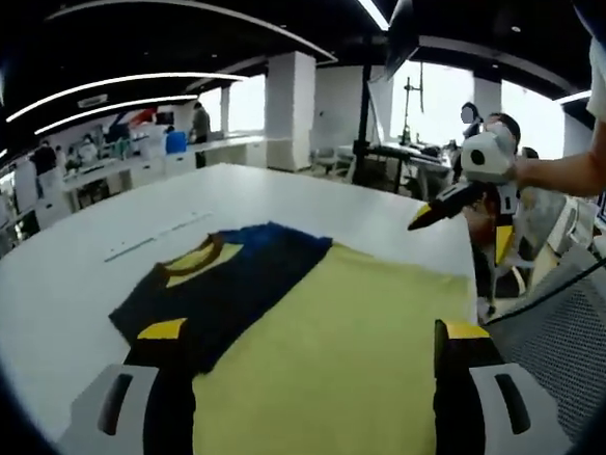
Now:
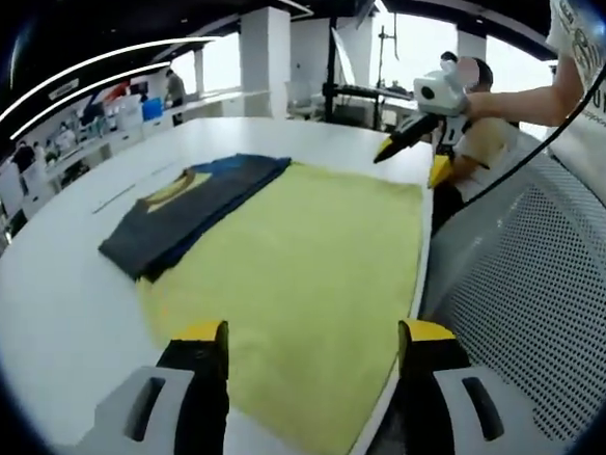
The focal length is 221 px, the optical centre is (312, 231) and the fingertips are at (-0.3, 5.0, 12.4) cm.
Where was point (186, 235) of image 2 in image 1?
[219, 336]
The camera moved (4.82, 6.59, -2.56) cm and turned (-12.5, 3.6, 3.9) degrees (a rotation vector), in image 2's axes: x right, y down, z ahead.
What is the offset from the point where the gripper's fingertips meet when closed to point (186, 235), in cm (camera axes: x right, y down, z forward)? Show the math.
In image 1: (219, 336)
Lens distortion: too large to triangulate
Depth ≈ 23.4 cm
Right of the camera ≈ -15.1 cm
Down from the camera ≈ 0.5 cm
Offset = (right, down, depth) − fingertips = (-15.1, 0.5, 23.4) − (-0.3, 5.0, 12.4) = (-14.8, -4.5, 11.0) cm
If I closed now, would that point be between the fingertips? no
